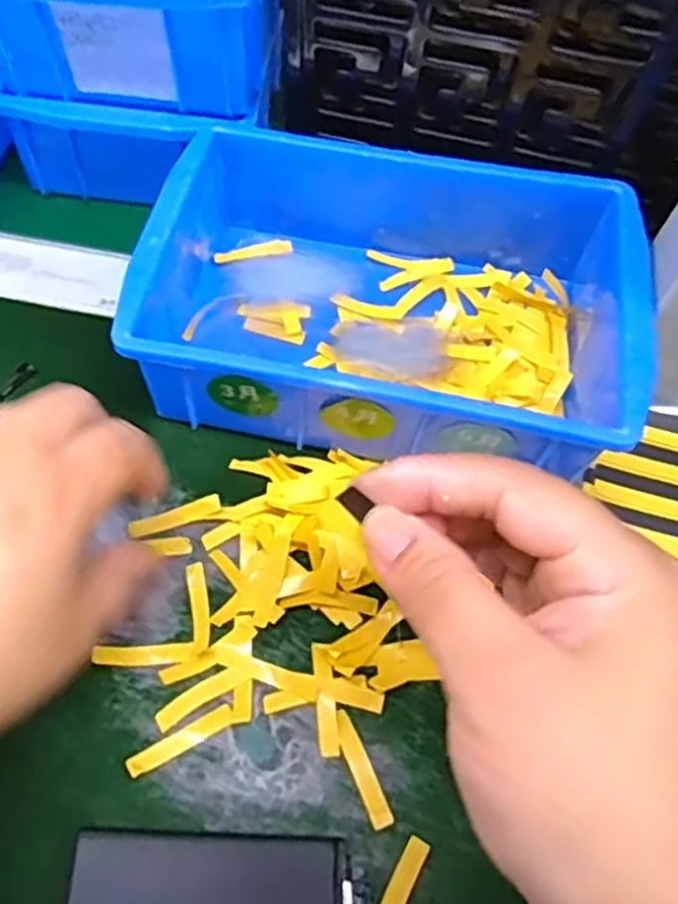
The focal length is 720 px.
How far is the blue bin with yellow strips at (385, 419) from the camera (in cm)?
31.8
